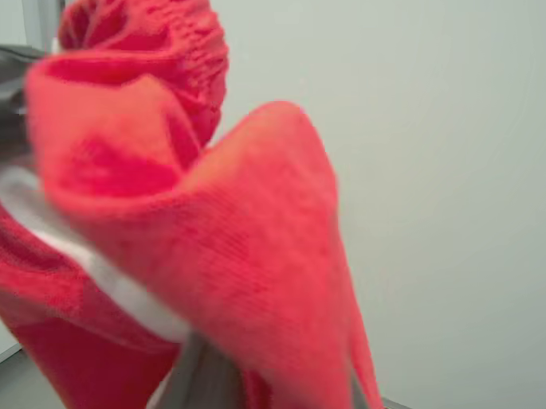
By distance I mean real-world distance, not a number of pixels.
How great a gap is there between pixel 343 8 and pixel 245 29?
0.500 ft

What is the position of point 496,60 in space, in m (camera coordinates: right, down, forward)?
(0.282, -0.182, 0.513)

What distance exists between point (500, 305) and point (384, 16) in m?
0.45

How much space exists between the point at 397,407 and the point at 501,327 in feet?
0.80

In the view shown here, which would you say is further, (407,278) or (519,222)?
(407,278)

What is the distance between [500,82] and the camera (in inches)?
20.40

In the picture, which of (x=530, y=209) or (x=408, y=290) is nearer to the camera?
(x=530, y=209)

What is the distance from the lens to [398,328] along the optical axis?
65.9 cm

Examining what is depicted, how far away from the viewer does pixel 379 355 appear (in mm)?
685

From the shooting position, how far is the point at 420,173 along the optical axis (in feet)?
1.91

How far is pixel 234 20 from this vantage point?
2.013 feet

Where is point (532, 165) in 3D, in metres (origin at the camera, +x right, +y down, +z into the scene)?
(0.342, -0.051, 0.529)

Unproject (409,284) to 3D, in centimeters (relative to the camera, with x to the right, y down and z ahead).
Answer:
(21.9, 12.9, 63.2)

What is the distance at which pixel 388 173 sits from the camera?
60.1cm

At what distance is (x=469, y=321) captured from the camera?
2.005 feet

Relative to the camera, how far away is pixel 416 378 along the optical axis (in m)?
0.67

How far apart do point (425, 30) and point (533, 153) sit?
21.5 cm

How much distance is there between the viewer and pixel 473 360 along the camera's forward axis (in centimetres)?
62.5

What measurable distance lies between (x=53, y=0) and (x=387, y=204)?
66.5 cm

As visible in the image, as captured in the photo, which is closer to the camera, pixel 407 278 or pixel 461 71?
pixel 461 71

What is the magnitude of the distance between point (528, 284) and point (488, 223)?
107 mm
